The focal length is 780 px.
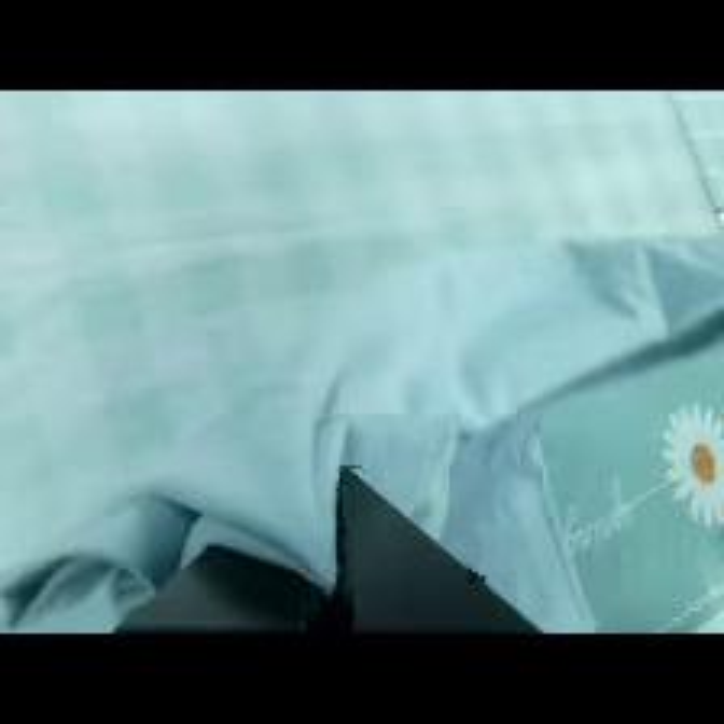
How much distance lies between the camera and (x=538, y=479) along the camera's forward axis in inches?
25.65

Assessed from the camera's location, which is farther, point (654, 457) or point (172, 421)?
point (654, 457)

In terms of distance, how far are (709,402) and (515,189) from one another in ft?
0.997

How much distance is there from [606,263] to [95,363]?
20.30 inches

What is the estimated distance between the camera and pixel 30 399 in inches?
18.04

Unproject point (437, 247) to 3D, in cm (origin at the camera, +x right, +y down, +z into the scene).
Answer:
(8.6, -10.8, 66.0)

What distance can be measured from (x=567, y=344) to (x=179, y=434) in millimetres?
384

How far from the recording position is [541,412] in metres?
0.673

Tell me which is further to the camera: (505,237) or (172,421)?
(505,237)

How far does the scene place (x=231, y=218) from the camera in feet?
1.849

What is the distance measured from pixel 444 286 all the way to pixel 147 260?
0.832 feet

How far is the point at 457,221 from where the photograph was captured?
0.680 metres

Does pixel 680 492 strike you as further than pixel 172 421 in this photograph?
Yes

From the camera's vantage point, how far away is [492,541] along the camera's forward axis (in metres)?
0.610

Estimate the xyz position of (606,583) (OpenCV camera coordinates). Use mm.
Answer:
(229, 178, 661)

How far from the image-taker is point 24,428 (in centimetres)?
45.1

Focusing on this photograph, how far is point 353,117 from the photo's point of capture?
0.649 m

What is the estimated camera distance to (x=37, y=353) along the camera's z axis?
467 mm

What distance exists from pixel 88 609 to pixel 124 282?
0.205 metres

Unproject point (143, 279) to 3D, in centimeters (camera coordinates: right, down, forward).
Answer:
(-12.8, -6.3, 51.6)

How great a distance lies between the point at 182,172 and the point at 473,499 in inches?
13.01
